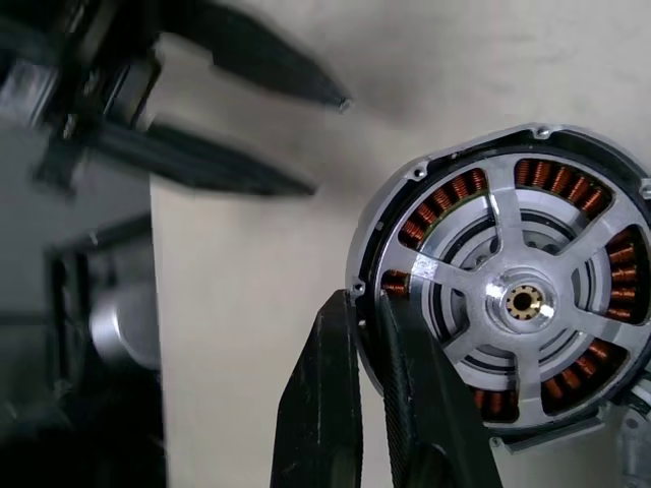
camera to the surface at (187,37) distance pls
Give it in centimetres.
That's 13.0 cm.
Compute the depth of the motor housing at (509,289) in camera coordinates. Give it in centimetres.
Roughly 8.9 cm from the viewpoint.
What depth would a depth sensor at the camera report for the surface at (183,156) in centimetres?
Depth: 11.8 cm.
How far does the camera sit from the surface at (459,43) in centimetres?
Maybe 16.9 cm.
